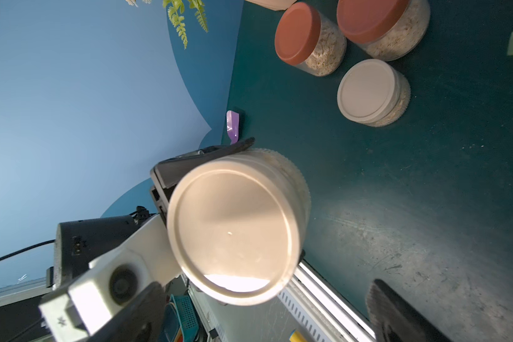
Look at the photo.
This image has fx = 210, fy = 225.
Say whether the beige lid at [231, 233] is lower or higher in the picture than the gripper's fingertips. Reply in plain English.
The beige lid at [231, 233] is higher in the picture.

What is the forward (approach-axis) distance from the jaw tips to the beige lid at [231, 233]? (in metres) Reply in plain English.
The fingertips would draw even with the beige lid at [231, 233] after a forward move of 0.029 metres.

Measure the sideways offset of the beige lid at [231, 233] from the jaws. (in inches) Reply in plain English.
Lining my fingers up with the beige lid at [231, 233] takes a sideways move of 0.7 inches left.

